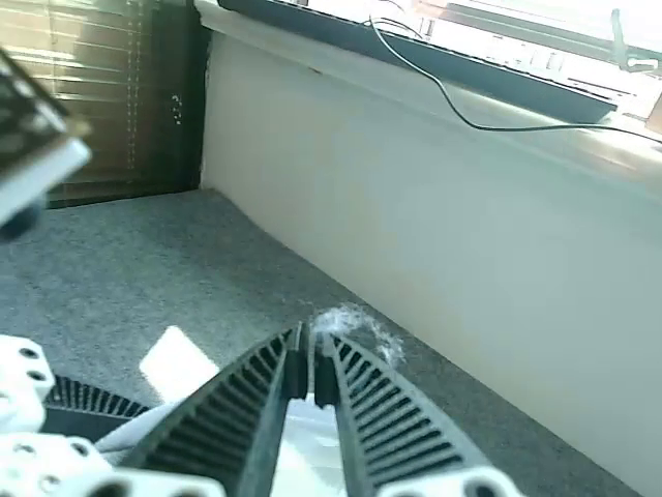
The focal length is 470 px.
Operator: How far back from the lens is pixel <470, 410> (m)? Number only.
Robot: 0.444
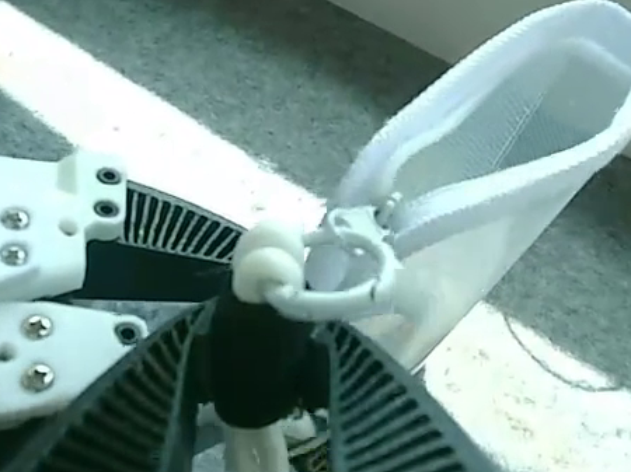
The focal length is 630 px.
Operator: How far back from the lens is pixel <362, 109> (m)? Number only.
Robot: 0.465
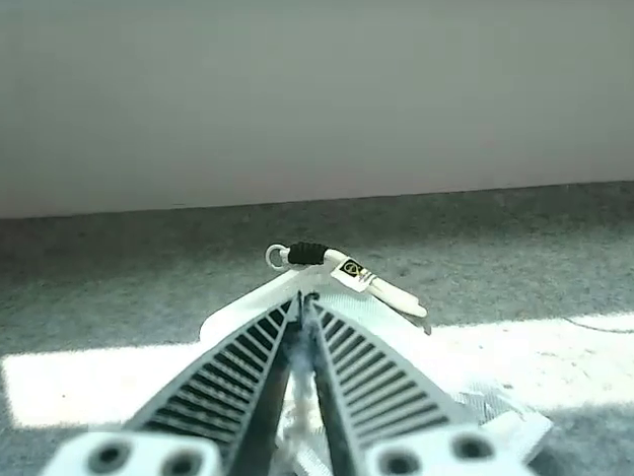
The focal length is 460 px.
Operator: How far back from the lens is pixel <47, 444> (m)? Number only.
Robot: 0.283
